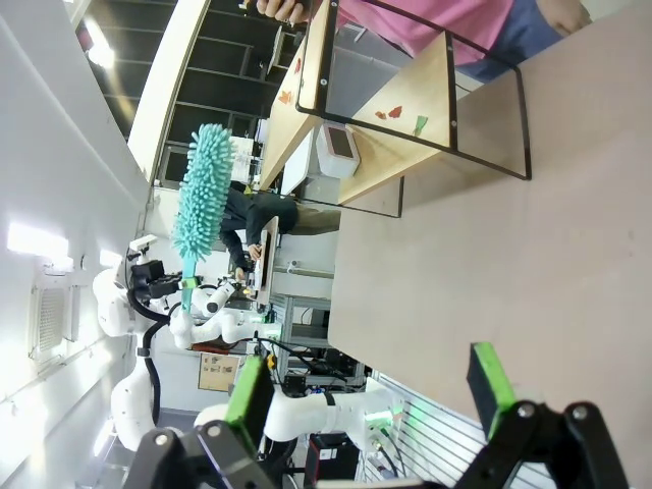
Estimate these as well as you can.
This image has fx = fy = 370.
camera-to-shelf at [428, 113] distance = 0.47 meters
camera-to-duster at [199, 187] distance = 0.68 meters
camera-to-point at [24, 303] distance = 2.06 meters
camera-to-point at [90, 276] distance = 3.40 meters
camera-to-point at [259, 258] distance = 2.48 meters
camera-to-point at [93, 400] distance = 3.43 meters
